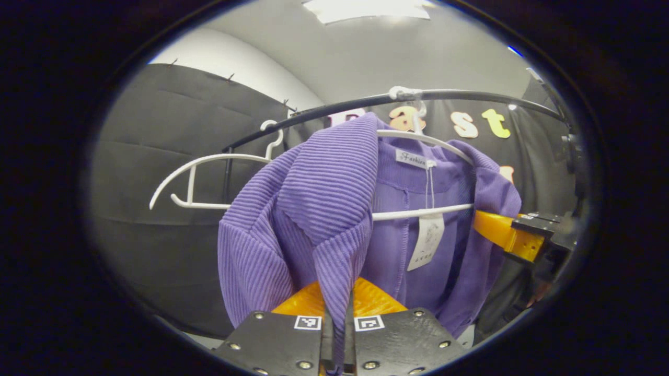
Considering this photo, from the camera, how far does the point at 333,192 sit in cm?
11.0

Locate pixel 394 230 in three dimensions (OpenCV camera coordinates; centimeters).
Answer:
(6.3, 4.9, 16.5)

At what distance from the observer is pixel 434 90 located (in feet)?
0.569

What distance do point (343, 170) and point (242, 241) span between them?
0.095 metres

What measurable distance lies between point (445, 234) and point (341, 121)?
111.2 cm

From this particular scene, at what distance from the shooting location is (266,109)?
1128mm

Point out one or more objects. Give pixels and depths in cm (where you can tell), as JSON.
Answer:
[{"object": "curved black metal rail", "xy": [470, 95]}, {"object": "purple ribbed knit cardigan", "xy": [313, 209], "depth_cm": 10.8}, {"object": "white plastic hanger", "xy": [418, 211]}]

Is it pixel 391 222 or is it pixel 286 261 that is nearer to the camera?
pixel 286 261

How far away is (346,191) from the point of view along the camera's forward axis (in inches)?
4.30

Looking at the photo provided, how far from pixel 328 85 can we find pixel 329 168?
296.8cm

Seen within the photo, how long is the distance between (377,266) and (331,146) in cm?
13.5

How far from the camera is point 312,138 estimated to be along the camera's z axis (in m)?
0.139

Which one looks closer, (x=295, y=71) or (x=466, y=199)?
(x=466, y=199)

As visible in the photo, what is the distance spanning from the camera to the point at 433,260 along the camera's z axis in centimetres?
19.5

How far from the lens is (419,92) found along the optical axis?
0.181m

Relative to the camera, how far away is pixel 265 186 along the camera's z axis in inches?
4.91

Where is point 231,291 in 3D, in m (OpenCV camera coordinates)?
(-0.091, 0.101, 0.098)

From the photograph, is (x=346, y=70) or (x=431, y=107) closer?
(x=431, y=107)
